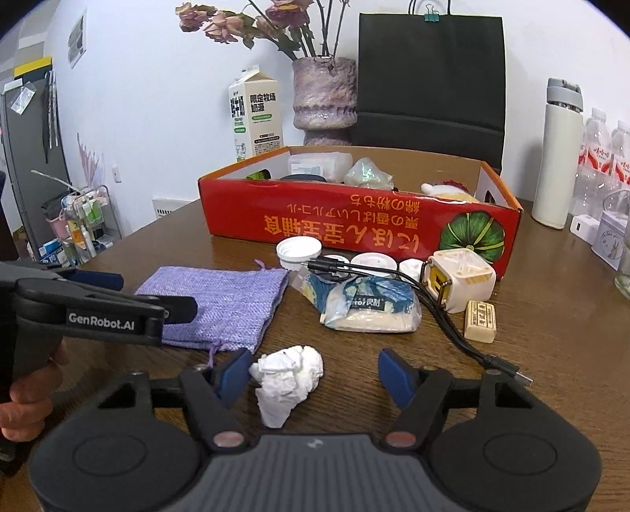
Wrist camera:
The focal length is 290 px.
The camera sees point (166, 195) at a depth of 105.8 centimeters.
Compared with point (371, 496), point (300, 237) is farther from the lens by 23.7 centimeters.
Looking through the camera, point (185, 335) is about 18.8 centimeters away.
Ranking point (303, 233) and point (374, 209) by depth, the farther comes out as point (303, 233).
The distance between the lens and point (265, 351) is 18.2 centimeters.
